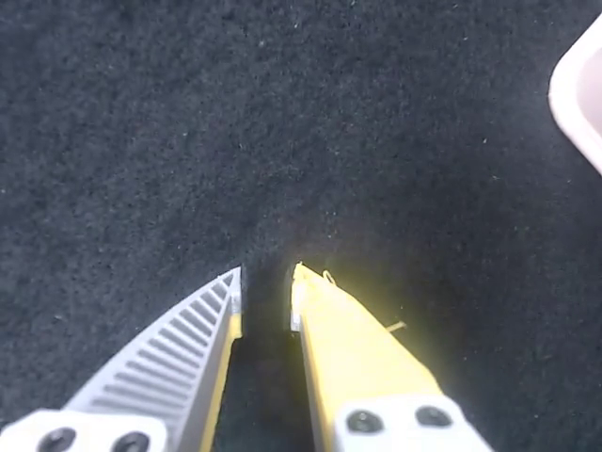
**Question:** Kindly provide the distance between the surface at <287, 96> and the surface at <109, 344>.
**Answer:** 3.7 inches

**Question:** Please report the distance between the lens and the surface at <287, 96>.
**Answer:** 5.5 inches

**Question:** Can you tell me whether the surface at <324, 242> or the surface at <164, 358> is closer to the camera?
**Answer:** the surface at <164, 358>

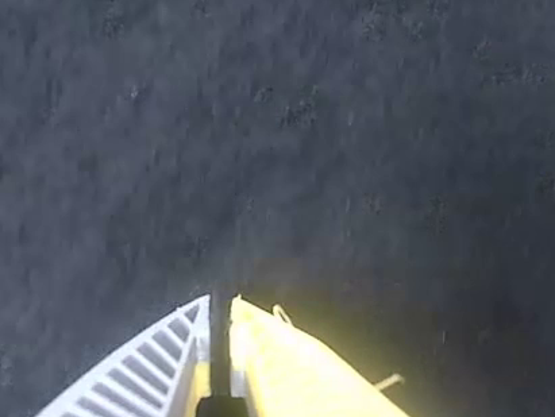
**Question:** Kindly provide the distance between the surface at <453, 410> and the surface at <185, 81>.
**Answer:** 3.9 inches

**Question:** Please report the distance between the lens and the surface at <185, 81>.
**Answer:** 5.4 inches

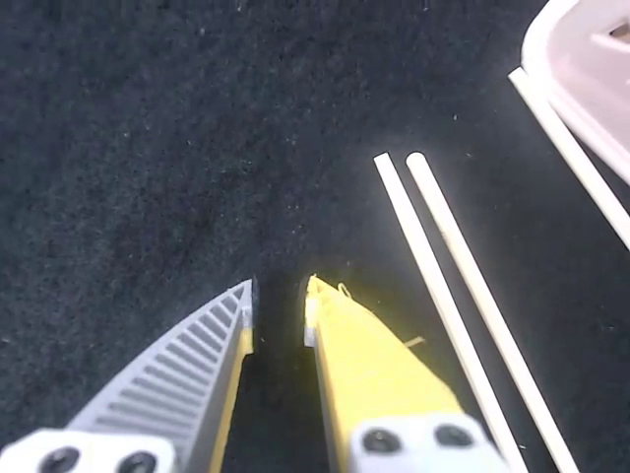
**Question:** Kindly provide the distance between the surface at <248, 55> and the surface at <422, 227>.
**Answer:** 3.0 inches

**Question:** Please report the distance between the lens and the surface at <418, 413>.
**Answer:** 3.2 inches

